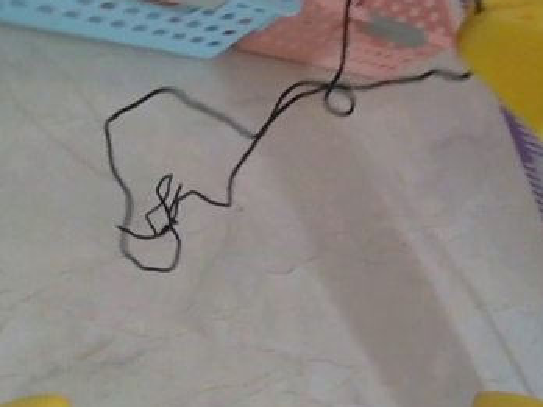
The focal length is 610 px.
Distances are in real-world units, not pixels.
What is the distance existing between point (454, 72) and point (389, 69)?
0.602ft

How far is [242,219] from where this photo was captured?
15.63 inches

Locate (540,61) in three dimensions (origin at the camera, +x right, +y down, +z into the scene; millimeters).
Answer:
(74, -39, 167)

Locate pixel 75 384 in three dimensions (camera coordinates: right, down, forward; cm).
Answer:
(-9.2, 8.5, 28.6)

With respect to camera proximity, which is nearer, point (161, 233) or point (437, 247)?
point (161, 233)

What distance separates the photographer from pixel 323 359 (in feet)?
1.318

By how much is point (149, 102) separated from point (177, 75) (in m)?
0.035

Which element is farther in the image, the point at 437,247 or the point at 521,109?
the point at 437,247

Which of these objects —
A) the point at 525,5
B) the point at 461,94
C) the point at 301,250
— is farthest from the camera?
the point at 461,94

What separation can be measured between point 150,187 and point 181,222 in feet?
0.090

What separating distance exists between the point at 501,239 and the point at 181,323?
419mm

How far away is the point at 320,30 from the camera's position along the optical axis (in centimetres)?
44.3

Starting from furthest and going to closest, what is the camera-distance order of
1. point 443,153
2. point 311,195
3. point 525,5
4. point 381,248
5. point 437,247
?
point 443,153
point 437,247
point 381,248
point 311,195
point 525,5

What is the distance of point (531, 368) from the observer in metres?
0.583

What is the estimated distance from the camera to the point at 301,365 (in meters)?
0.387

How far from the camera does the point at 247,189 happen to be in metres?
0.410

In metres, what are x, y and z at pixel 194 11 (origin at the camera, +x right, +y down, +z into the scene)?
(-0.044, -0.110, 0.349)

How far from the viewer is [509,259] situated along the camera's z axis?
633 mm

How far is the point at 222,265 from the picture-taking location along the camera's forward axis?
37.2cm

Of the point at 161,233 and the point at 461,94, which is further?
the point at 461,94

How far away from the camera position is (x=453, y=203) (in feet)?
1.950

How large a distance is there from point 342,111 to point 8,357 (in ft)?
1.109

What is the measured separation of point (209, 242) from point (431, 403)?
0.726 feet
